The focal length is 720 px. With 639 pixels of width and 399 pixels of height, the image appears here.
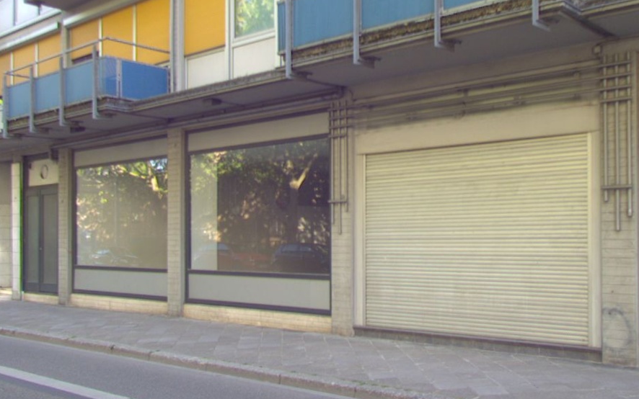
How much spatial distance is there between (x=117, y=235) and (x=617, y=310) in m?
11.8

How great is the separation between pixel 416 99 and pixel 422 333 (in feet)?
10.1

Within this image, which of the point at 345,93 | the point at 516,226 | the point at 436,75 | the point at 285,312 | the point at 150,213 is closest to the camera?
the point at 516,226

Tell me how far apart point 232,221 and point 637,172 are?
12.9 meters

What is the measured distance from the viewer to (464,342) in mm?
9174

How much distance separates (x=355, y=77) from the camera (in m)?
9.88

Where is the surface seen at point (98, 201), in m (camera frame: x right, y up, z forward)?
(-5.00, -0.05, 16.28)

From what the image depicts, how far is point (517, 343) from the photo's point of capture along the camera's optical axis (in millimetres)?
8686

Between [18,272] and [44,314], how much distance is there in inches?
116

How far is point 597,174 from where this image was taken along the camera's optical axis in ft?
26.9

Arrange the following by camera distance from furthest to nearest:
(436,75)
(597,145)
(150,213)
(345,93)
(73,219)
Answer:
(150,213) > (73,219) > (345,93) > (436,75) > (597,145)

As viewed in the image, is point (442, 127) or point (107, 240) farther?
point (107, 240)

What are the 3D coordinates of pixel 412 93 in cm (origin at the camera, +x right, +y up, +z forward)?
(127, 141, 988)

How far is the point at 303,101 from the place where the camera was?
1094cm

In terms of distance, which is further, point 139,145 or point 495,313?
point 139,145

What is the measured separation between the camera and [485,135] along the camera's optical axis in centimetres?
913

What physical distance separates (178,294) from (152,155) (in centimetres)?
273

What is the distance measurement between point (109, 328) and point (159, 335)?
1.46m

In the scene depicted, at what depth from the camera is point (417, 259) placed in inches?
384

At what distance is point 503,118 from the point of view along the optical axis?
354 inches

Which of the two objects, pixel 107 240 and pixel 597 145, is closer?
pixel 597 145

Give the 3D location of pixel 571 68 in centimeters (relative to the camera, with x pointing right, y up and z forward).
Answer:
(288, 145, 828)

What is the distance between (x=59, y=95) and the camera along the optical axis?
1320cm
